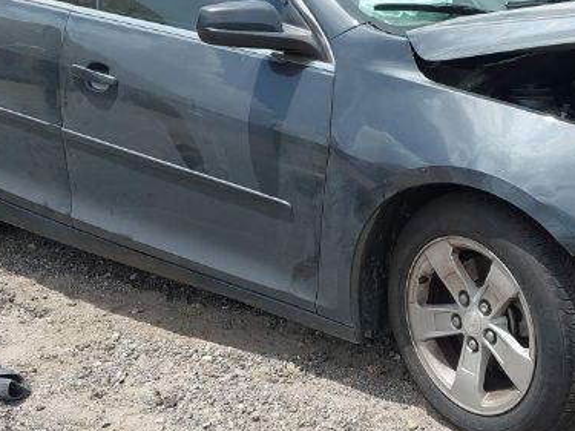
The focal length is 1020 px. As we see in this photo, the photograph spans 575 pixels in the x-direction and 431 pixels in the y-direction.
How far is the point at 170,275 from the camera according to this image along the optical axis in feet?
12.2

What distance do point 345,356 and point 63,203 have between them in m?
1.23

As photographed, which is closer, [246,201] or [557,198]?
[557,198]

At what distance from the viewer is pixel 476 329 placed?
2956mm

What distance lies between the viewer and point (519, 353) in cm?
286

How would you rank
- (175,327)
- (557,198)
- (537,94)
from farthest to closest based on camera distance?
(175,327) → (537,94) → (557,198)

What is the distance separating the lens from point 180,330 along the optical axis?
3923 mm

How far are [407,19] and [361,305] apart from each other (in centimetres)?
93

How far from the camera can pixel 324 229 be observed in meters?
3.16

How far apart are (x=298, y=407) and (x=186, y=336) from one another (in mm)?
691

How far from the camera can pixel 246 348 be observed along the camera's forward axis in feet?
12.3

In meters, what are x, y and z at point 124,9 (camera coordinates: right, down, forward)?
(-0.58, -0.74, 3.71)

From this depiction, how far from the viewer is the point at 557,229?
2.65 metres

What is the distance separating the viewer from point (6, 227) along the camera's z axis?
5.04 metres

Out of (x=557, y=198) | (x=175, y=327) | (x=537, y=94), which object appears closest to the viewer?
(x=557, y=198)

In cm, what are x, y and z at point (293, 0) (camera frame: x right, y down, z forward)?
(2, -69, 326)

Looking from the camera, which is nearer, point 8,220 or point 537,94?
point 537,94

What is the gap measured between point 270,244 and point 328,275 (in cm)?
24

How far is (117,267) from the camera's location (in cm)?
456

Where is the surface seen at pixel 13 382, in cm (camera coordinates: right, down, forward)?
(-88, 54, 350)

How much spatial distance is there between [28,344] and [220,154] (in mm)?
1115

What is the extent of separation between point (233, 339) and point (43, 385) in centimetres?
67
